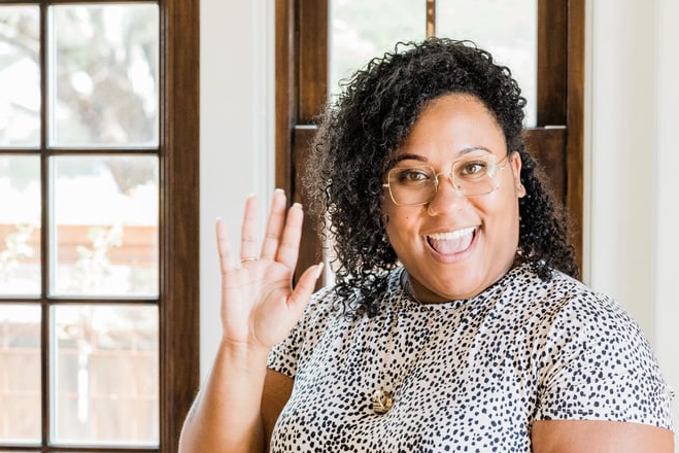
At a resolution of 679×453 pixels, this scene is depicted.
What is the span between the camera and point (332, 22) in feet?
8.37

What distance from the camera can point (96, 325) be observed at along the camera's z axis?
2.63 metres

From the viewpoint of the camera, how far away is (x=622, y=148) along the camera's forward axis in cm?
238

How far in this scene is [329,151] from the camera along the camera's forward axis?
1.71 metres

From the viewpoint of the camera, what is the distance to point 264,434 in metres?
1.76

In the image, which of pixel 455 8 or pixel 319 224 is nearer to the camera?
pixel 319 224

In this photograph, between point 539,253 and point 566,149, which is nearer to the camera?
point 539,253

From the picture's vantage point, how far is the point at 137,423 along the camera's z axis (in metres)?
2.61

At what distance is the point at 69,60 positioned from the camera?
8.60ft

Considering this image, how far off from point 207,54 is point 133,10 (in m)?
0.28

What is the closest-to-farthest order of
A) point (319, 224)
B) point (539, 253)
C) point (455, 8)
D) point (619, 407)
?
point (619, 407), point (539, 253), point (319, 224), point (455, 8)

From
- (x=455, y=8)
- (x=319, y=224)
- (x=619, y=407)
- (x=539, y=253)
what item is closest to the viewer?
(x=619, y=407)

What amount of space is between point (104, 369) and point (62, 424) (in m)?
0.18

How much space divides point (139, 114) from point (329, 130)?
39.5 inches

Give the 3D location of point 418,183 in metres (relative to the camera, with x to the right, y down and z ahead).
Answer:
(0.11, -0.06, 1.55)

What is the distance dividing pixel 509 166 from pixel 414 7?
3.48 ft

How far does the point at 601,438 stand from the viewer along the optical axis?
134cm

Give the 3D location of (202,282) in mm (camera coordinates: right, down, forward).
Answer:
(-312, 128, 2453)

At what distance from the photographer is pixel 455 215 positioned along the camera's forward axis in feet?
4.97

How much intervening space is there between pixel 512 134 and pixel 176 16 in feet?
3.80

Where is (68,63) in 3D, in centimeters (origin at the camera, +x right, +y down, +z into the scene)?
(-66, -40, 262)

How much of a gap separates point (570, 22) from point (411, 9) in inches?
14.3

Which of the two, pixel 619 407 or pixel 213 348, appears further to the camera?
pixel 213 348
